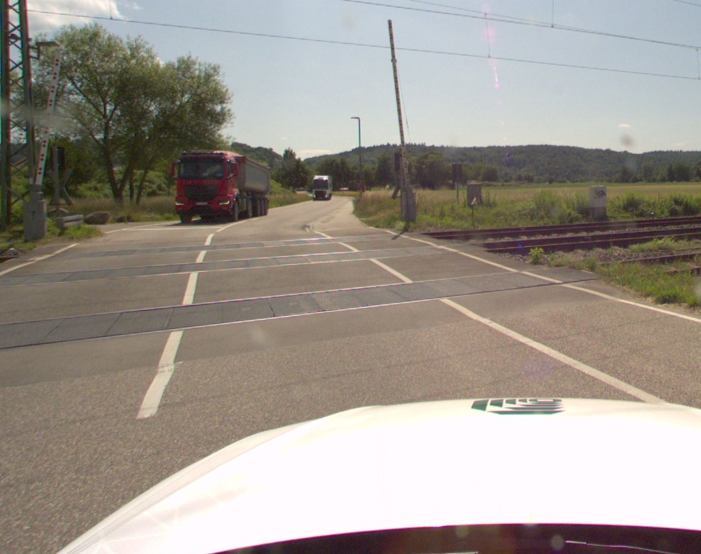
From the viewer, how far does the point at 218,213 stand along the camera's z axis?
30.2 meters

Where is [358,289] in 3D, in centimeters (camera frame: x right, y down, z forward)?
(21, 19, 918)

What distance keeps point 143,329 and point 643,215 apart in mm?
22679

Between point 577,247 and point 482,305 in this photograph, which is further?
point 577,247

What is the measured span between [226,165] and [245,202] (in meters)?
4.04

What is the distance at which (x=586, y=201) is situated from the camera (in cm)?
2365

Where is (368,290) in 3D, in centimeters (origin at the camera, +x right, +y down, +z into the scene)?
(37, 21, 914)

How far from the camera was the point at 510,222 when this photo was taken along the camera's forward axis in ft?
69.7

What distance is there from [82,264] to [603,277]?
11.4 metres

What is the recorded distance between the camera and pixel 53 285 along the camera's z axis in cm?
1128

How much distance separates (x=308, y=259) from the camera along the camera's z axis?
42.6 ft

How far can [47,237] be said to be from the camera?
19319 millimetres

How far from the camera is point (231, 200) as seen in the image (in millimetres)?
29002

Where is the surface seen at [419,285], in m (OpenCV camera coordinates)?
(1.17, 0.16, 9.25)

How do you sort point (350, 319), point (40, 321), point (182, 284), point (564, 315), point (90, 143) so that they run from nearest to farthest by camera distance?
point (564, 315)
point (350, 319)
point (40, 321)
point (182, 284)
point (90, 143)

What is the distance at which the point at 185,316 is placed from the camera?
27.3 ft

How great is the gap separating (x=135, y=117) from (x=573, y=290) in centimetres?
3839

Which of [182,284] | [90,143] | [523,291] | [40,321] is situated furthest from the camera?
[90,143]

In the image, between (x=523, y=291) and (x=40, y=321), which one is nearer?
(x=523, y=291)

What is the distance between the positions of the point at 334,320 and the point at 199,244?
462 inches

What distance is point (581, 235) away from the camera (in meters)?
16.5

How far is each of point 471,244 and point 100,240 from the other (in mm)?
12481

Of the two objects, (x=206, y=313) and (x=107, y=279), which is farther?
(x=107, y=279)
